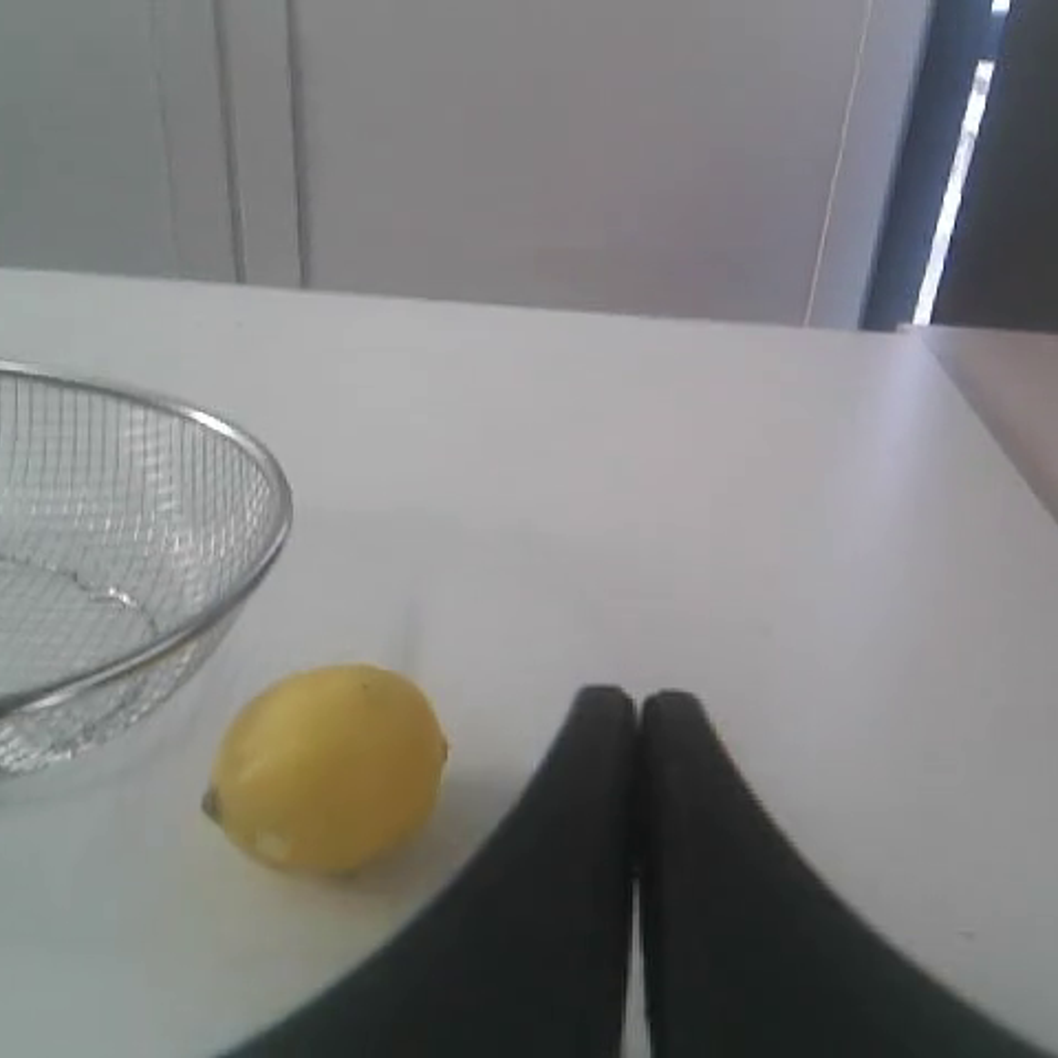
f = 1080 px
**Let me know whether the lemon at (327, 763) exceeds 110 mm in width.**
Nope.

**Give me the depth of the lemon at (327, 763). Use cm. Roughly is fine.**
Depth: 29 cm.

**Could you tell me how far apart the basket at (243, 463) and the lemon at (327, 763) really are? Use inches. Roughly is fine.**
Estimated: 6 in.

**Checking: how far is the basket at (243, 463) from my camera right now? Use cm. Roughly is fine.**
Somewhere near 40 cm.

